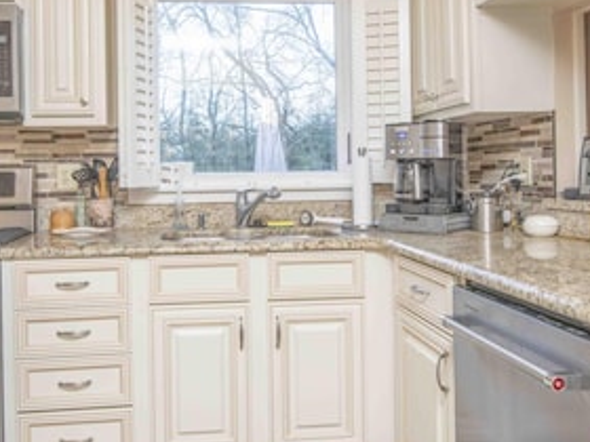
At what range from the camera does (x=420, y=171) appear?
2.54 metres

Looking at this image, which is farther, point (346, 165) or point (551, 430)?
point (346, 165)

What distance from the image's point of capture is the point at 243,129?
2892 mm

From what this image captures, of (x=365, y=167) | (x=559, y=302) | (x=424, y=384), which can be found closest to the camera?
(x=559, y=302)

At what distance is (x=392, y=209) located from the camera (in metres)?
2.62

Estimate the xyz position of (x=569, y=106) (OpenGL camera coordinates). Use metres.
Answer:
(1.01, 0.44, -2.34)

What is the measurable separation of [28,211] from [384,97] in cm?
164

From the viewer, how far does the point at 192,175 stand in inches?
111

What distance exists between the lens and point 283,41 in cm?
291

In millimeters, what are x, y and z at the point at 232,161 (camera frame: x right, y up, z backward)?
(-311, 297, -2890)

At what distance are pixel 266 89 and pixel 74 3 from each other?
98 centimetres

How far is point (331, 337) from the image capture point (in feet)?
7.56

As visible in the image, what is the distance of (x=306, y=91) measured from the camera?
2954 millimetres

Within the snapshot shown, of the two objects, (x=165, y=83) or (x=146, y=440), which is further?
(x=165, y=83)

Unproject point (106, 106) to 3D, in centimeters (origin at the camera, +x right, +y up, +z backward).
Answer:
(-80, 49, -244)

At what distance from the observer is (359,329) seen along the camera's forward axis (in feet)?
7.59

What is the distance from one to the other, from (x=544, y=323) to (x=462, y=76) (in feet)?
4.27

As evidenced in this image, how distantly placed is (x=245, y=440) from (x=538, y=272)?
4.16ft

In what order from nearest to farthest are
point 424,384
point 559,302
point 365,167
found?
1. point 559,302
2. point 424,384
3. point 365,167

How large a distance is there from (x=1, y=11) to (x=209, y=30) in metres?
0.98

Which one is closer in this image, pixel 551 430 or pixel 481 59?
pixel 551 430

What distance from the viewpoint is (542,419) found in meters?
1.31

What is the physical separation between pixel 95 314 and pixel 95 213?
0.57 meters
